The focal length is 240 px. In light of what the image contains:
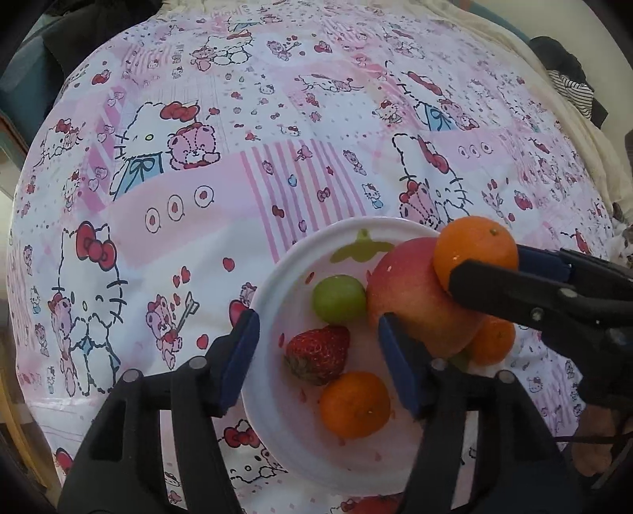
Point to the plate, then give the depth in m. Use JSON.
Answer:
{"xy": [272, 285], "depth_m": 0.141}

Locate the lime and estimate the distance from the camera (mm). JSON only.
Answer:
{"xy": [339, 298], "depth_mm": 142}

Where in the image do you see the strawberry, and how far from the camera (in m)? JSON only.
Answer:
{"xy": [318, 353], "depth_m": 0.122}

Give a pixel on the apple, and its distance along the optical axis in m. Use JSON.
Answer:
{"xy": [412, 292], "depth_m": 0.114}

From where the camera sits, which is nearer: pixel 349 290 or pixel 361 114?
pixel 349 290

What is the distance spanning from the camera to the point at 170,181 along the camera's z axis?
0.152m

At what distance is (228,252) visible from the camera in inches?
5.77

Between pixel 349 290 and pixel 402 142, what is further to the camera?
pixel 402 142

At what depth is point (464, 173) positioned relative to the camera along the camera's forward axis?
0.707 ft

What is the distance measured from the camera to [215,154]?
0.168 meters

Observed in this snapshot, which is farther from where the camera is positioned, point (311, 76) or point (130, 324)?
point (311, 76)

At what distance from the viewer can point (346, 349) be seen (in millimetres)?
137

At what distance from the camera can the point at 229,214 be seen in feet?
0.500

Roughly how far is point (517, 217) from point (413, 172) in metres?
0.149

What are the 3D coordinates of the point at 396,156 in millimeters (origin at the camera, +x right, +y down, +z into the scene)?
(70, -87, 198)

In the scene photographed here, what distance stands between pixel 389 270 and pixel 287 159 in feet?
0.368

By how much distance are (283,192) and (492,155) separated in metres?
0.266

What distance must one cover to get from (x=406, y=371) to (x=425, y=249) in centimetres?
7.1

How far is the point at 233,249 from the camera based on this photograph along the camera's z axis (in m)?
0.147

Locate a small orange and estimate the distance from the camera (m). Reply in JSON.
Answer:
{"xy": [355, 403], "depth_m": 0.112}

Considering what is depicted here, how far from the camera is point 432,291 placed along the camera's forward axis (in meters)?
0.109

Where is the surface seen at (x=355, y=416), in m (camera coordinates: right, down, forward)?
(0.020, 0.088, 0.109)
